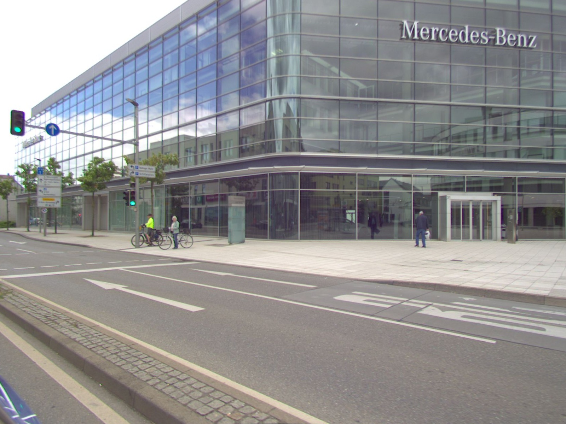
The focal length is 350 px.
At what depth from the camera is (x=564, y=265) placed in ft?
41.1

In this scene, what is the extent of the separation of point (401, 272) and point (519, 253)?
31.1 ft

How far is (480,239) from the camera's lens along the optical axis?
2374cm

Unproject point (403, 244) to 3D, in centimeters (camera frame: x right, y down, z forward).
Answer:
(689, 180, 2033)

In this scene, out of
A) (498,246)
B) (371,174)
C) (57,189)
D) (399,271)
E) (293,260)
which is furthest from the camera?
(57,189)

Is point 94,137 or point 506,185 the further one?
point 506,185

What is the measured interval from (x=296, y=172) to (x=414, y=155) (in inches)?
291

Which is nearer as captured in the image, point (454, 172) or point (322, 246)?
point (322, 246)

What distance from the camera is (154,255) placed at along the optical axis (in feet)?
52.5

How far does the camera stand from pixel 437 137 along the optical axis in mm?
59642

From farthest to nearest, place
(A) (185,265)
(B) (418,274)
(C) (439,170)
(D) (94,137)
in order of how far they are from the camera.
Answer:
(C) (439,170)
(D) (94,137)
(A) (185,265)
(B) (418,274)

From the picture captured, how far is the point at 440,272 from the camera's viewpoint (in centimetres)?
1041

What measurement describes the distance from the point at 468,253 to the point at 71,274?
52.0 ft

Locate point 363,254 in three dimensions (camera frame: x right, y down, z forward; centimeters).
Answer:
(360, 184, 1575)

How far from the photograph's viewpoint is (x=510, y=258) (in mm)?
14818

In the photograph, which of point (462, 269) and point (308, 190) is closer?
point (462, 269)

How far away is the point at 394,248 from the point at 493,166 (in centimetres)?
1040

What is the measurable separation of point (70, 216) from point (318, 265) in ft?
137

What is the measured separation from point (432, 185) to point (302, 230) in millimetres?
48249

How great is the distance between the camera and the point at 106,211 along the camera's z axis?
120 ft

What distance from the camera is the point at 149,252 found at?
1737 cm

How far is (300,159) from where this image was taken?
2121 centimetres

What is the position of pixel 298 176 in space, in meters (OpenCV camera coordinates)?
(0.92, -2.13, 21.40)
